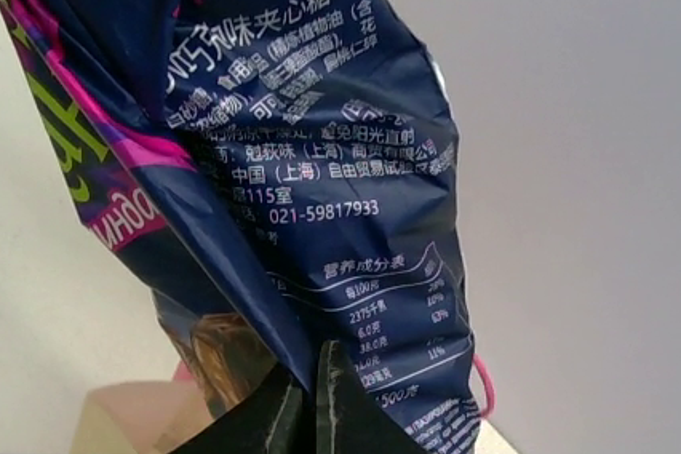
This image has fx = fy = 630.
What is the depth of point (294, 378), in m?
0.115
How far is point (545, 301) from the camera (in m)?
0.585
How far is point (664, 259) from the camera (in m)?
0.493
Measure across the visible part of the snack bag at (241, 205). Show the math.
Actual size ~ 8.5 cm
Edge pixels: (116, 254), (453, 124)
Size in pixels = sqrt((453 - 116)**2 + (254 - 124)**2) = 361 px
